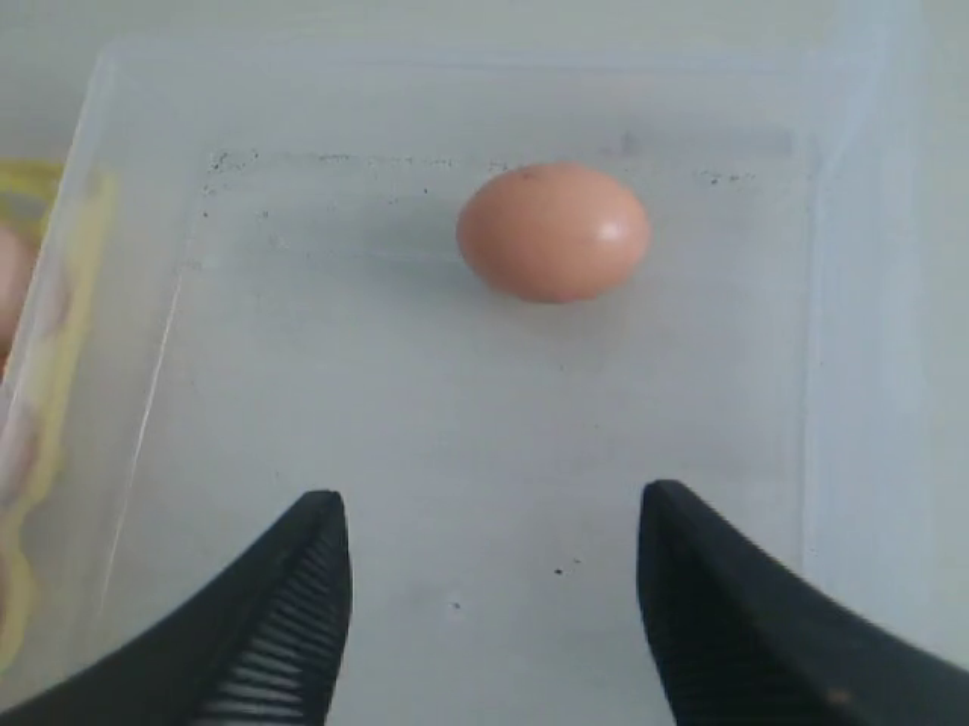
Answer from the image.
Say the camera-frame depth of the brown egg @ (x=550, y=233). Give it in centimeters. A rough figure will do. 21 centimeters
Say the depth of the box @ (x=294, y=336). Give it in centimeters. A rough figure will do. 27 centimeters
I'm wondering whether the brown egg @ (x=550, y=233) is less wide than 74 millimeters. yes
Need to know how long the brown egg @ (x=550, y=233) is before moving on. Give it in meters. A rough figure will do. 0.06 meters
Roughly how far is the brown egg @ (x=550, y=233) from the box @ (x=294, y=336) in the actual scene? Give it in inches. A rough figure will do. 4 inches
